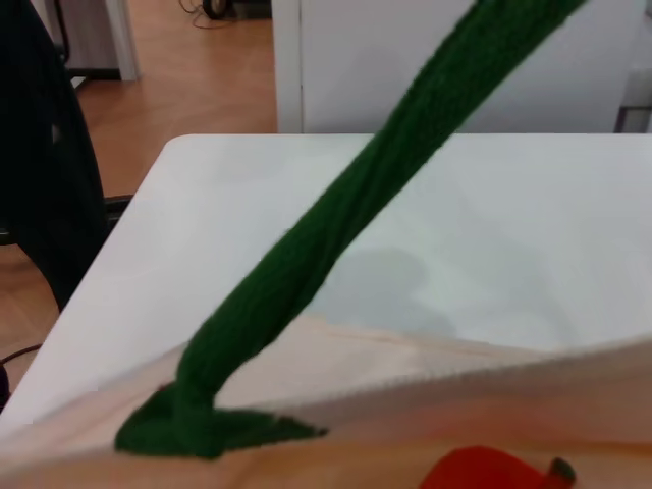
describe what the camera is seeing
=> A long green fuzzy strip rises diagonally from a pale peach fabric item with a red patch, in front of a white table in a room with a brown floor.
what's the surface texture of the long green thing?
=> fuzzy, felt-like
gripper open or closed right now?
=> can't tell, gripper not visible
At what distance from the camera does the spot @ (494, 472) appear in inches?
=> It's about 12.3 inches away.
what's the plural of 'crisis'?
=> The plural of 'crisis' is 'crises'.
